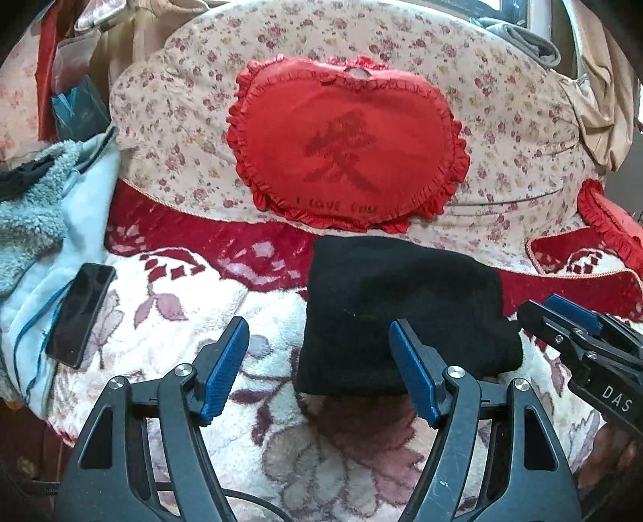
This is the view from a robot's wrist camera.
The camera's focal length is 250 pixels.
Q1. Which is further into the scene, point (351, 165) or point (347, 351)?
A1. point (351, 165)

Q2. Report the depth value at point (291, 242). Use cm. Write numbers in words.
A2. thirty-three centimetres

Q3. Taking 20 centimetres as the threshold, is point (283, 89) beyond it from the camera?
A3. yep

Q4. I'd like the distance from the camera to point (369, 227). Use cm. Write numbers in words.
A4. forty-four centimetres

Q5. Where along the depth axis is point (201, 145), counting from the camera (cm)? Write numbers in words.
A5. forty-six centimetres

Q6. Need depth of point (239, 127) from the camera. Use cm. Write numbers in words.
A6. thirty-six centimetres

